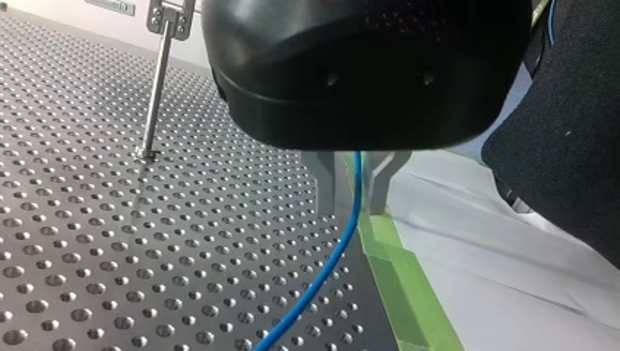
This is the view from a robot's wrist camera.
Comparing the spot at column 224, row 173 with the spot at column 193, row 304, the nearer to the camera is the spot at column 193, row 304.
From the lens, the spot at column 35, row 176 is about 12.0 inches away.
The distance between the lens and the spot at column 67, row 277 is 9.2 inches.
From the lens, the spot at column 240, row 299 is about 10.3 inches away.
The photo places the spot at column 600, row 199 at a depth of 24.4 inches.
